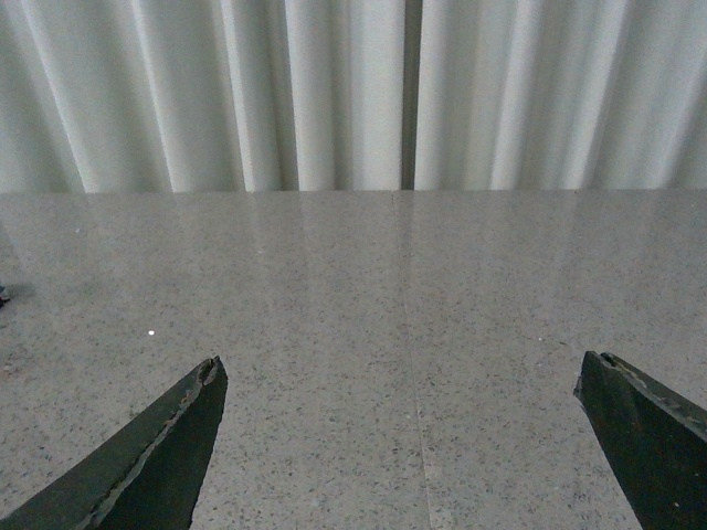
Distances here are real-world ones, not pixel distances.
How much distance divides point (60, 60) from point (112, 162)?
0.15 meters

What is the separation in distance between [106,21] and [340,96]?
0.33 m

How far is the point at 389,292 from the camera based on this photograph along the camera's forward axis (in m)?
0.43

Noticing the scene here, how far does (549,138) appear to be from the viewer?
0.67 m

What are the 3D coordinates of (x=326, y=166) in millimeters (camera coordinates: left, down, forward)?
(43, -162, 685)

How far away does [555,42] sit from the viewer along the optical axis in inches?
23.45

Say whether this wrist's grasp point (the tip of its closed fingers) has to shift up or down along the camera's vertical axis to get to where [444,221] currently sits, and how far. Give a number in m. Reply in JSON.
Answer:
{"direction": "up", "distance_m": 0.086}

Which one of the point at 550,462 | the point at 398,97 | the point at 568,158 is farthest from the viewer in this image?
the point at 568,158

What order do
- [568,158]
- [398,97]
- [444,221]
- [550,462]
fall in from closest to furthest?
[550,462], [444,221], [398,97], [568,158]

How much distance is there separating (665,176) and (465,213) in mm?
346

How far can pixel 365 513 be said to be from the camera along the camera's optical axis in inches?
9.32

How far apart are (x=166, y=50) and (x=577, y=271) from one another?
1.933 ft

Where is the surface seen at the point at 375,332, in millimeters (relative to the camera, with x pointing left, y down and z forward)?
(-18, 53, 371)

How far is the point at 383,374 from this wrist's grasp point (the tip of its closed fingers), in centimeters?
23.4

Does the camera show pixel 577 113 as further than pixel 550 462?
Yes

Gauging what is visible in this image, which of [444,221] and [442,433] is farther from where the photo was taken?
[444,221]

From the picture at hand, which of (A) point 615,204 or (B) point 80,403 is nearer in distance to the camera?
(B) point 80,403

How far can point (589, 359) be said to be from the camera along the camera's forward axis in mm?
98

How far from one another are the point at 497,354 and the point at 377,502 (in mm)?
157

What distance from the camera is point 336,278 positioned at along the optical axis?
450 millimetres

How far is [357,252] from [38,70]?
54.4cm

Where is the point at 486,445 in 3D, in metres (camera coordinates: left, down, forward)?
(-0.083, 0.109, 0.273)

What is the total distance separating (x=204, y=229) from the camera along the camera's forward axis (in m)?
0.56

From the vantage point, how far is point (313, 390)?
0.32 meters

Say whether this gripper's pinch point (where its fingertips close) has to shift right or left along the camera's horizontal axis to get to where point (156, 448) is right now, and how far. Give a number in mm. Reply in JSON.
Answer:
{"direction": "left", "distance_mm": 40}

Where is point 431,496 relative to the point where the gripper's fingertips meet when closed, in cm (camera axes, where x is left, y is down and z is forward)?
(-3.6, 10.4, 14.4)

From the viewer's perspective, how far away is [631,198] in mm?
639
